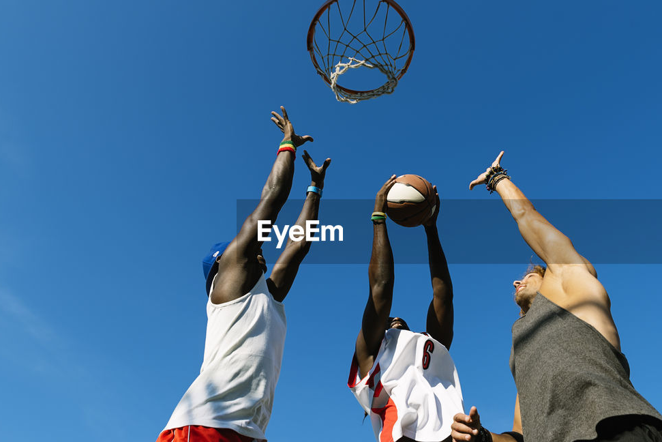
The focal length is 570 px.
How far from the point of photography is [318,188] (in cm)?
573

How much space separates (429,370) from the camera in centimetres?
436

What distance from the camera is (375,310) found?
15.0 ft

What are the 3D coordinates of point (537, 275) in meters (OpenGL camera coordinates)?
(1.45, -0.38, -3.93)

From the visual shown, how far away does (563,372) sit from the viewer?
268 cm

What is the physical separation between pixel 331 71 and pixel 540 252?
3521mm

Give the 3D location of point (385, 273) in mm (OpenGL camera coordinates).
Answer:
(447, -428, -4661)

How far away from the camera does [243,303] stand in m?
4.43

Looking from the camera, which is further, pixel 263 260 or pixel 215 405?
pixel 263 260

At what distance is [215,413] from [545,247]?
238 centimetres

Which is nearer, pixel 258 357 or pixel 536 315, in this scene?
pixel 536 315

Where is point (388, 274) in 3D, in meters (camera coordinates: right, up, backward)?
(0.47, -0.44, -4.66)

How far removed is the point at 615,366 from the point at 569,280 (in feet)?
2.09

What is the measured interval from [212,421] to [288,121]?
3148 millimetres

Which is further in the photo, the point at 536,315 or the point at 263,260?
the point at 263,260

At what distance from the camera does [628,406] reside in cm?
238

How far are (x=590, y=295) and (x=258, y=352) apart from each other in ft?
7.57

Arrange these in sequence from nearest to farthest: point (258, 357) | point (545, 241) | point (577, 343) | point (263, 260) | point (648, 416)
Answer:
1. point (648, 416)
2. point (577, 343)
3. point (545, 241)
4. point (258, 357)
5. point (263, 260)

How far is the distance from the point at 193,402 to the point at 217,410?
170 millimetres

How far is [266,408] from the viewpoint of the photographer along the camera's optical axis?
4096 millimetres

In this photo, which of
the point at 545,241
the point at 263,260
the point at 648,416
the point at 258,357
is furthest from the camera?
the point at 263,260

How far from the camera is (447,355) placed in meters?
4.56

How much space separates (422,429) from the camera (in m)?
3.89
